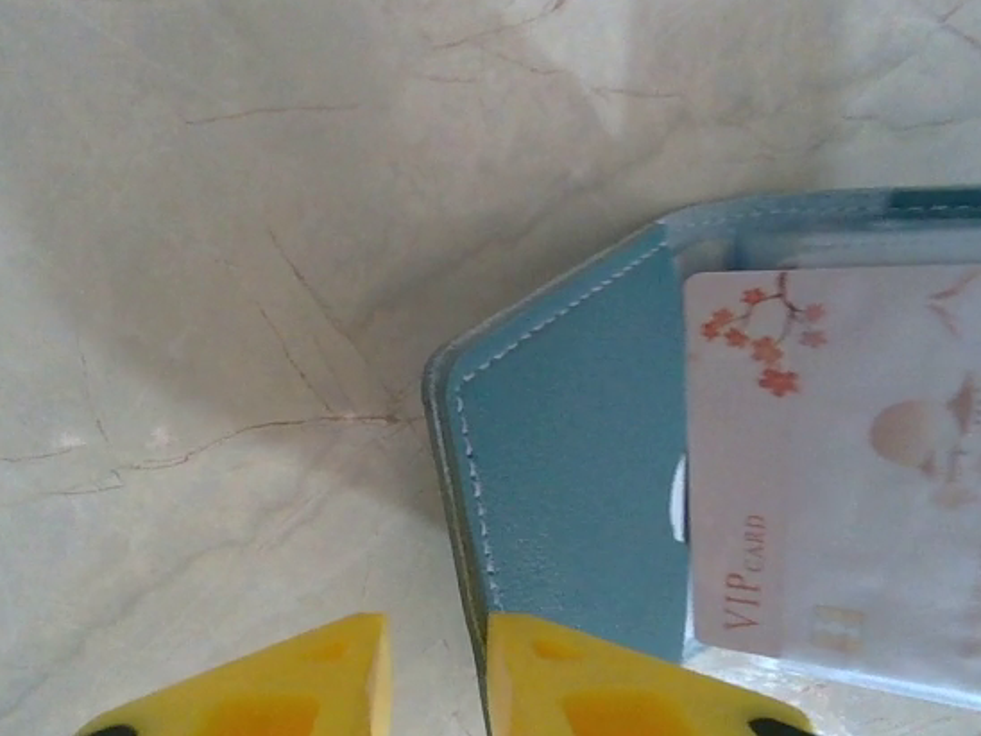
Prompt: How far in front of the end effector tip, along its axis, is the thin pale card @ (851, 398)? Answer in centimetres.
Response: In the gripper's forward direction, the gap from the tips to the thin pale card @ (851, 398) measures 2.9 cm.

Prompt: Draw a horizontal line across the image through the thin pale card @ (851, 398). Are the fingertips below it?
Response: Yes.

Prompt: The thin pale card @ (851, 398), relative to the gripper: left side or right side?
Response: With the gripper as reference, the thin pale card @ (851, 398) sits to the right.

